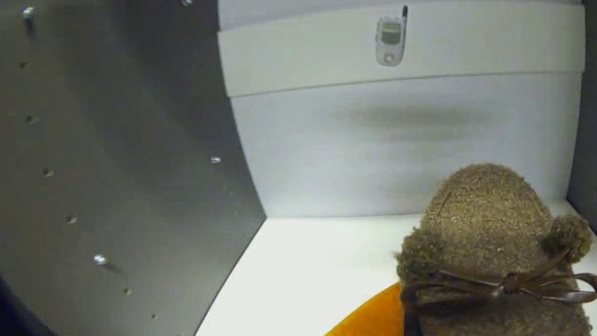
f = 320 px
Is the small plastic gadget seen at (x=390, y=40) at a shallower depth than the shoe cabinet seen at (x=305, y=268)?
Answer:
yes
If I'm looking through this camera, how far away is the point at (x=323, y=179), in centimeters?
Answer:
approximately 33.5 centimeters
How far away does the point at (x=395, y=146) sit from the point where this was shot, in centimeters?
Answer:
approximately 28.9 centimeters
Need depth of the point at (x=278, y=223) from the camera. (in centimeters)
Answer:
approximately 37.0 centimeters
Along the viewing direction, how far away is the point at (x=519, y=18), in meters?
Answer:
approximately 0.190 meters
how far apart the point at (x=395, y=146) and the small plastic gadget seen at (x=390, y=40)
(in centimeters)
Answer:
approximately 11.3 centimeters
